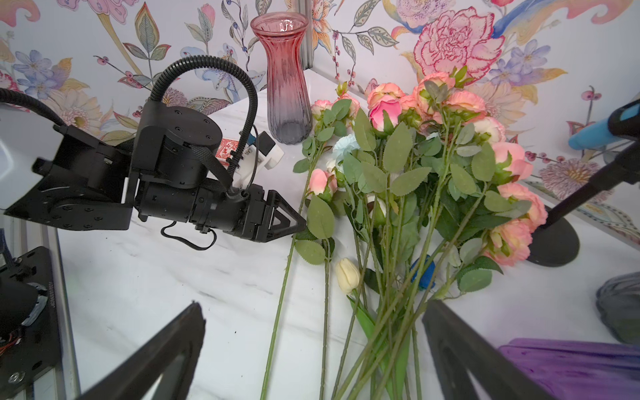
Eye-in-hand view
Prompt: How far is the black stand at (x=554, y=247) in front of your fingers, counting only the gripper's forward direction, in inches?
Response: 8.3 in along the approach axis.

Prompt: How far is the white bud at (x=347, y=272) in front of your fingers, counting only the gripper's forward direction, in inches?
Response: 6.7 in along the approach axis.

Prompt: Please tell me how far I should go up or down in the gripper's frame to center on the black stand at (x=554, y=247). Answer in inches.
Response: Move 5.4 in down.

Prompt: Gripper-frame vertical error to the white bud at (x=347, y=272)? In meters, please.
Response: Move the gripper 0.145 m down.

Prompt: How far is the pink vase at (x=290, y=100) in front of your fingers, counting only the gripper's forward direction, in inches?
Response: 16.4 in along the approach axis.

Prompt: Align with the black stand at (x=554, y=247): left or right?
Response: Right, that's it.

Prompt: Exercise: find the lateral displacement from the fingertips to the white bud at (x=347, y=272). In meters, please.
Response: 0.047 m to the right or so.

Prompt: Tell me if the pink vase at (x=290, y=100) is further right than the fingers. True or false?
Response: False

